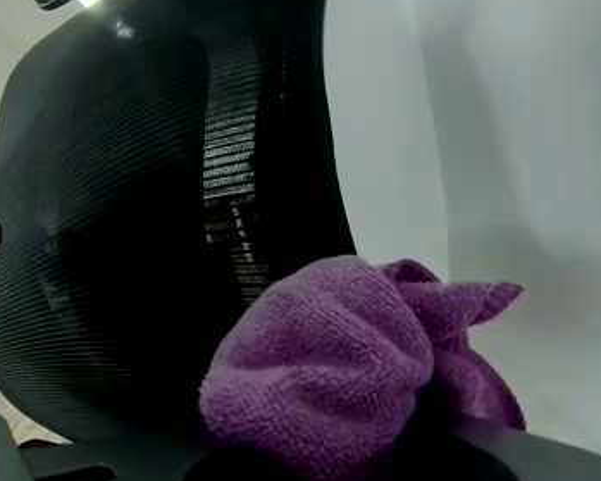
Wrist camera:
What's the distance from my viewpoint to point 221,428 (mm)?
52 mm
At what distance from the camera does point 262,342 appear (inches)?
3 in
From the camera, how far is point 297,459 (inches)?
2 in
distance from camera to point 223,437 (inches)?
2 in
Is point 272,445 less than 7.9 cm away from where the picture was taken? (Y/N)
Y
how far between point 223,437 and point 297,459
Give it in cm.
2 cm
